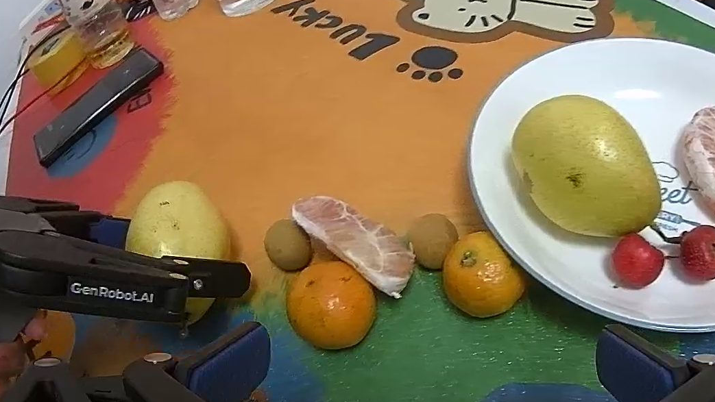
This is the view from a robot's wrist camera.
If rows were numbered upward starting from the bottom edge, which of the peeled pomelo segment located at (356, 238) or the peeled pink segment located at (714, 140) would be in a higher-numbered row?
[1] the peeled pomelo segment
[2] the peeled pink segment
[2]
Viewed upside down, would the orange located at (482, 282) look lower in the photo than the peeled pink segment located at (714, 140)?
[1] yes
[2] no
[2]
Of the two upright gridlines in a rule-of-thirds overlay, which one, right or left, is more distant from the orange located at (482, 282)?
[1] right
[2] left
[2]
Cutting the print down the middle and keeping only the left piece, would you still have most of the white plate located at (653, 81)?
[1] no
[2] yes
[1]
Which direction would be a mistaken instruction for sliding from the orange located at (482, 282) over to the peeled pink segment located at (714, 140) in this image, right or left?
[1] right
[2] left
[2]
